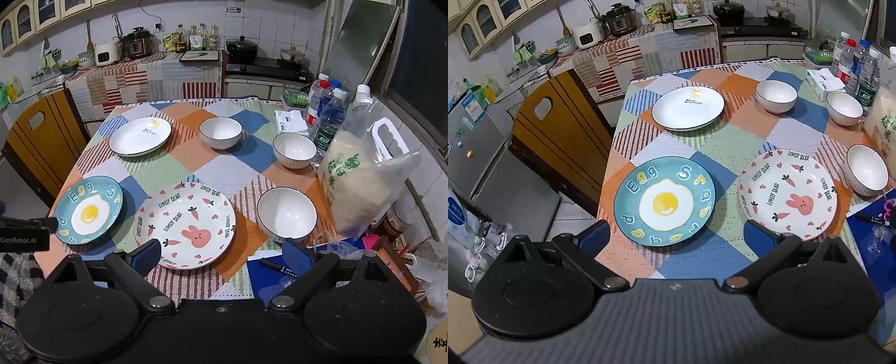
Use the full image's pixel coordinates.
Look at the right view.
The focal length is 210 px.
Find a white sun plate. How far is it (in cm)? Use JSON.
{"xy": [688, 108], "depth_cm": 59.3}
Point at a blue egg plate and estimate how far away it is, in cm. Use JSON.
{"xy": [664, 202], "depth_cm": 41.8}
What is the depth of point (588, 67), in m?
1.38
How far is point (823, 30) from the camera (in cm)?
84.0
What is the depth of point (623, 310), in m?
0.05
